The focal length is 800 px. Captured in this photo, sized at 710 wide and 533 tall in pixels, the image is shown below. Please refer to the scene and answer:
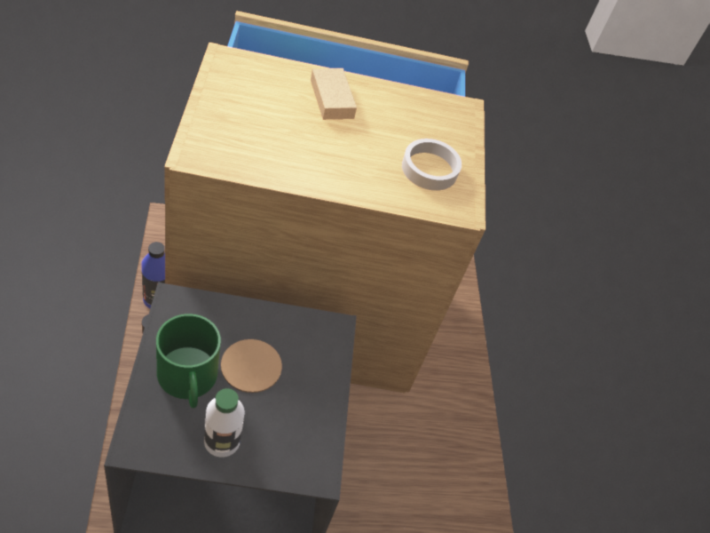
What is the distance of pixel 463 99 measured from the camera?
1.395m

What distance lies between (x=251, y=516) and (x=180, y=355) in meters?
0.348

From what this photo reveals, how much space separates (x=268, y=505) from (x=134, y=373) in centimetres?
37.6

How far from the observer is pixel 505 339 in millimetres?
2759

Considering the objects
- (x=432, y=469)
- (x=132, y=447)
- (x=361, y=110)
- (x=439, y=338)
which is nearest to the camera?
(x=132, y=447)

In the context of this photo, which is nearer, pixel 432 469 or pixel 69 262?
pixel 432 469

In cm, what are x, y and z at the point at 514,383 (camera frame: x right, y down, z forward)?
(53.1, 38.9, 265.3)

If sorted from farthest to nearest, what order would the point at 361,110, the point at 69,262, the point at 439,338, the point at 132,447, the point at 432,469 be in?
the point at 69,262, the point at 439,338, the point at 432,469, the point at 361,110, the point at 132,447

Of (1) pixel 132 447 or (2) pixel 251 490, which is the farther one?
(2) pixel 251 490

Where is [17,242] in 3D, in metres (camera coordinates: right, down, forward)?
(-1.120, -0.078, 2.640)

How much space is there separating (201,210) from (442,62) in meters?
0.565

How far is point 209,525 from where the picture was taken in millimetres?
1349

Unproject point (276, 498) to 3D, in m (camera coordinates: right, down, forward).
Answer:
(-0.138, 0.408, 1.399)

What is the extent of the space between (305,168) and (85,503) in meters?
1.390

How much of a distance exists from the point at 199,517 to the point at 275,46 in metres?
0.857

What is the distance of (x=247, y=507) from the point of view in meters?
1.379

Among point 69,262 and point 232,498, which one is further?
point 69,262

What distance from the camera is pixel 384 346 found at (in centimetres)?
146.7

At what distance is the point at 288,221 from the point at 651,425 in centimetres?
188.5

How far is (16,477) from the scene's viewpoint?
7.103 feet

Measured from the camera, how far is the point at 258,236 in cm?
126.3

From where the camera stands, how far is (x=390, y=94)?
1366mm

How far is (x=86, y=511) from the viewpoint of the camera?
2143 millimetres
